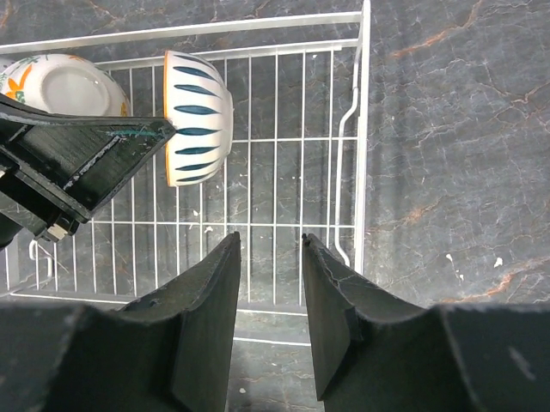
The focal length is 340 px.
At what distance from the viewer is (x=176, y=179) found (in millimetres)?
257

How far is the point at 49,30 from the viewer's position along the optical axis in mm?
418

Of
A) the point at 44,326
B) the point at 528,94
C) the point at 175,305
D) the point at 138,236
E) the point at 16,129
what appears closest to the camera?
the point at 44,326

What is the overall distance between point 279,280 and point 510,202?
0.254 meters

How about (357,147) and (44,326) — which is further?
(357,147)

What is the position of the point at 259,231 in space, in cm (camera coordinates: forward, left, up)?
(38.8, 1.8, -2.8)

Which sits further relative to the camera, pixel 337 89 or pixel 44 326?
pixel 337 89

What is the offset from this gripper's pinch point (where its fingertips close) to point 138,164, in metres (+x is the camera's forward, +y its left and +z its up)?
(0.079, 0.091, 0.046)

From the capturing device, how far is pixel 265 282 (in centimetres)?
39.2

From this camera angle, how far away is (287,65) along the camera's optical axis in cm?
36.7

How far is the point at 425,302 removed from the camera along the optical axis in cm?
35.9

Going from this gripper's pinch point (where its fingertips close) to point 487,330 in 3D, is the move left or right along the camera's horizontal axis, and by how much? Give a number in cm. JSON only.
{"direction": "right", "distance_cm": 2.3}

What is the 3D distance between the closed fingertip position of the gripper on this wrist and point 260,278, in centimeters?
25.3

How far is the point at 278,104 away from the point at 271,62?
4.7 centimetres

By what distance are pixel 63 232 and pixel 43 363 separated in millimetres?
195

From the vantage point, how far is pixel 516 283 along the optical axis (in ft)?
1.116

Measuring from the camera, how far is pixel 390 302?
7.6 cm

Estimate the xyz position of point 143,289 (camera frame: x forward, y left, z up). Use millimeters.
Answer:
(424, 167, -105)

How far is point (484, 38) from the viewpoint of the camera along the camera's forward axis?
32.8 cm

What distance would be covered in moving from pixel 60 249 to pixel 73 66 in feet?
0.846

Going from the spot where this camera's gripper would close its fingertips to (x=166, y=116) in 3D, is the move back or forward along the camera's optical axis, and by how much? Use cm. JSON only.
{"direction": "forward", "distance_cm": 8.6}

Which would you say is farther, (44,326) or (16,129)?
(16,129)

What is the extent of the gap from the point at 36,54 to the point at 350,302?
38.9 cm

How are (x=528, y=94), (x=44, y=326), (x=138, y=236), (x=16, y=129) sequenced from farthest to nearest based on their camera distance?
(x=138, y=236), (x=528, y=94), (x=16, y=129), (x=44, y=326)

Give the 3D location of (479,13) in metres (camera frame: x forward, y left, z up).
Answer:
(0.327, -0.201, 0.191)

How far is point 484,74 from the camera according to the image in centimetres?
33.0

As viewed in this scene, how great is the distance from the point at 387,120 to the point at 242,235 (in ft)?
0.667
